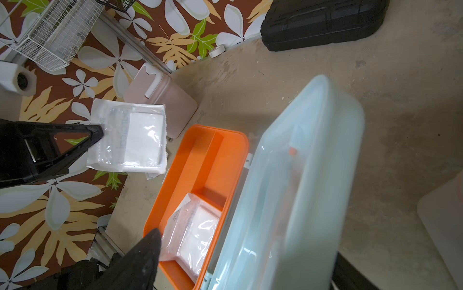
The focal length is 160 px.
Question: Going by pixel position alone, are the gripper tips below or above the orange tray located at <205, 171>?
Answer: Below

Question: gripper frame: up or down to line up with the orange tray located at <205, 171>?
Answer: Down

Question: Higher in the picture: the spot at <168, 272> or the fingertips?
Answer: The fingertips

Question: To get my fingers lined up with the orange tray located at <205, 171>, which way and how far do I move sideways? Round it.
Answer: Left 5 cm

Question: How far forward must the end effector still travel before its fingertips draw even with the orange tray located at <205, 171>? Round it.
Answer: 17 cm

